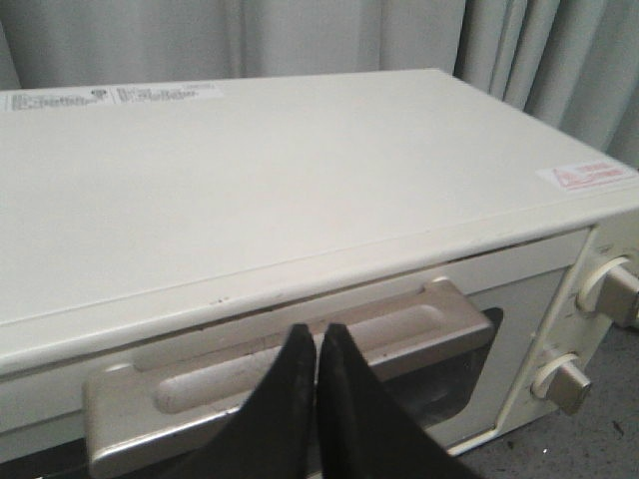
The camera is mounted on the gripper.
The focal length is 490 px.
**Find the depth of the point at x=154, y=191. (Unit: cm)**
20 cm

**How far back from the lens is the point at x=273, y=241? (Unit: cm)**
17 cm

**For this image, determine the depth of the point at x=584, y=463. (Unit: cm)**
33 cm

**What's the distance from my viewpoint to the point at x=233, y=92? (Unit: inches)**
12 in

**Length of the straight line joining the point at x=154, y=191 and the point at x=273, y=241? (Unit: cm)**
6 cm

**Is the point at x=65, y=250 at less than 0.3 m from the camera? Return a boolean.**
true

